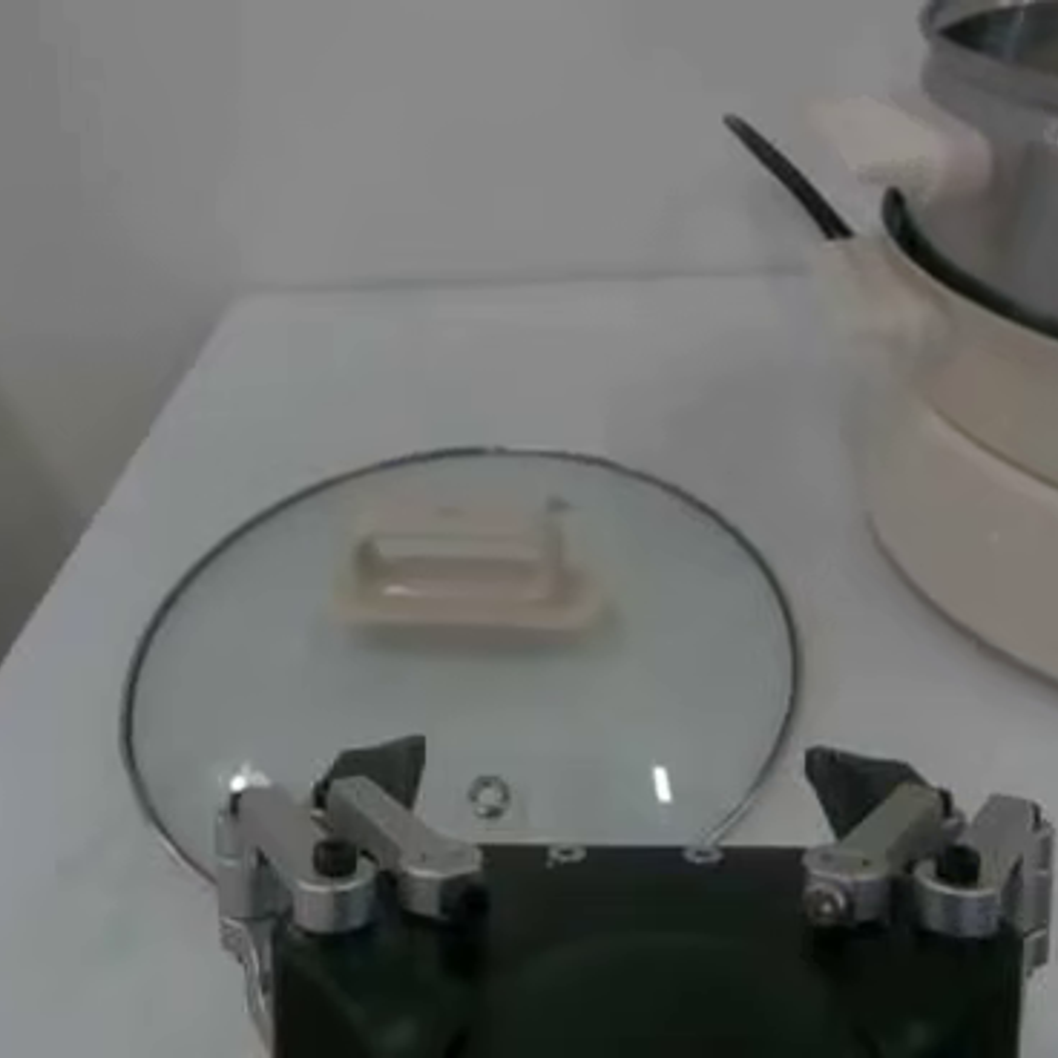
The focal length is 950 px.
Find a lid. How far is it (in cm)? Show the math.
Pixel: (495, 599)
Edge pixels: (133, 667), (793, 636)
Apparent size = √((793 − 133)² + (667 − 636)²) = 661 px
True size ≈ 28.4 cm
Depth = focal length × true size / apparent size = 950 × 28.4 / 661 = 40.8 cm
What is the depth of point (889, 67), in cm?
60.2
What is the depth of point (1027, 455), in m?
0.334
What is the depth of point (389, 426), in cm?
54.8
